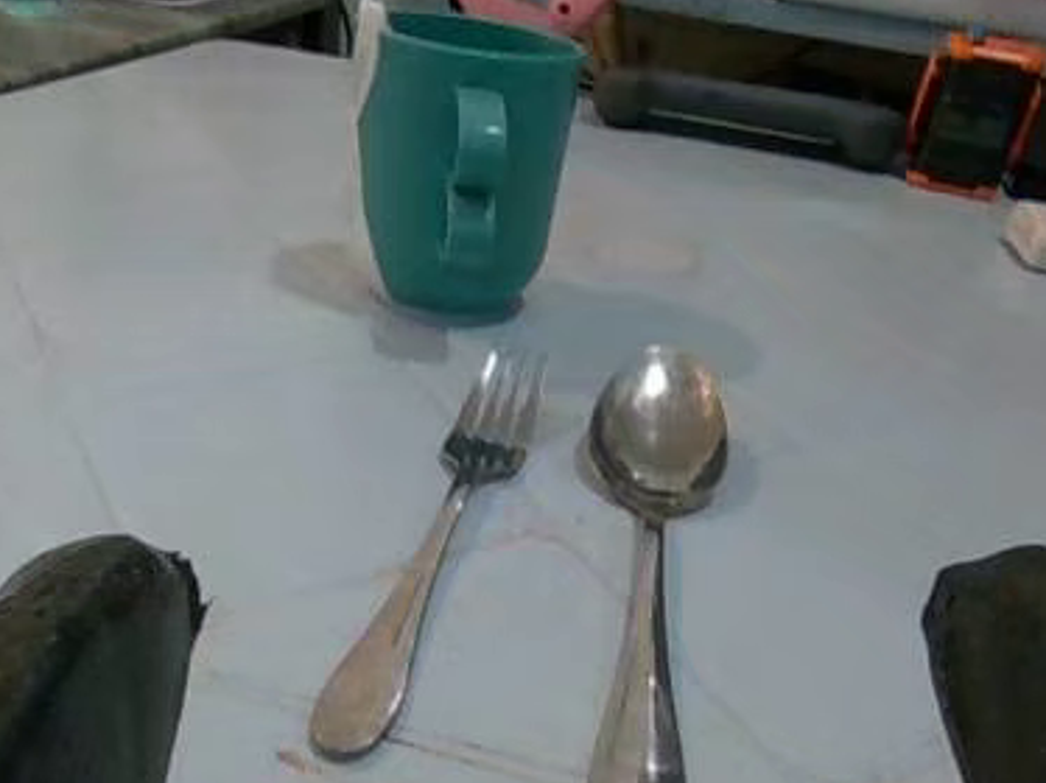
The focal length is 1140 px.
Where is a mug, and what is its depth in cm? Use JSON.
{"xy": [468, 104], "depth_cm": 35.7}
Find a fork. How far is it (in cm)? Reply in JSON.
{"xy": [356, 711], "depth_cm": 23.0}
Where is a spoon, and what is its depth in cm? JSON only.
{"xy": [661, 412], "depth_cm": 32.3}
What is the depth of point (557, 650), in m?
0.26
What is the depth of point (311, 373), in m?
0.36
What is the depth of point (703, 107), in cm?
75.2
